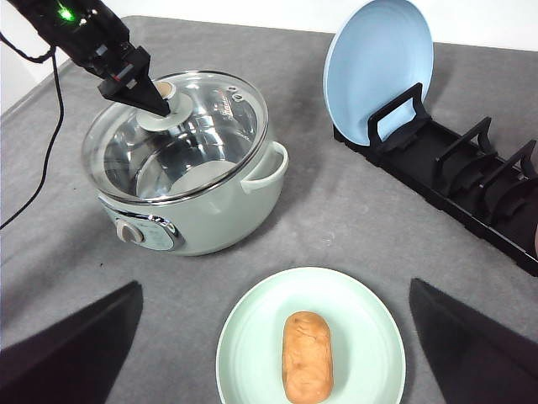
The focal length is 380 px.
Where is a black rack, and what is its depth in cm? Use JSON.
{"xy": [458, 174], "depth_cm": 50.8}
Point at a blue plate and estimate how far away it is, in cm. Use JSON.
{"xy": [380, 55], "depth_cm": 54.9}
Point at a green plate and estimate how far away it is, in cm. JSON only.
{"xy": [368, 358], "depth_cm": 40.8}
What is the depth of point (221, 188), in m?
0.426
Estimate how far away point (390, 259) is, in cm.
47.9
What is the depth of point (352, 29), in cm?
49.9
